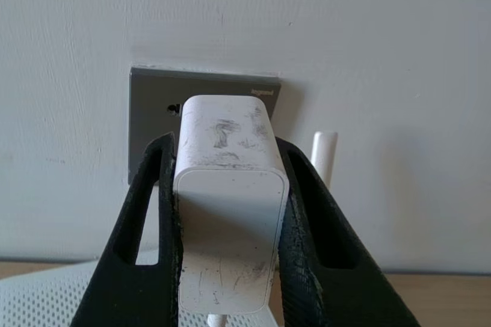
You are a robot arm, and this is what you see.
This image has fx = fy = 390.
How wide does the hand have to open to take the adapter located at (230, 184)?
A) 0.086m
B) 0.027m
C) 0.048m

B)

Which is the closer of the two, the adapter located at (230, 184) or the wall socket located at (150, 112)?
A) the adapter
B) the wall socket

A)

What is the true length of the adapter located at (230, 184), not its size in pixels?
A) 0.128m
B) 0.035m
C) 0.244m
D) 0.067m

D)

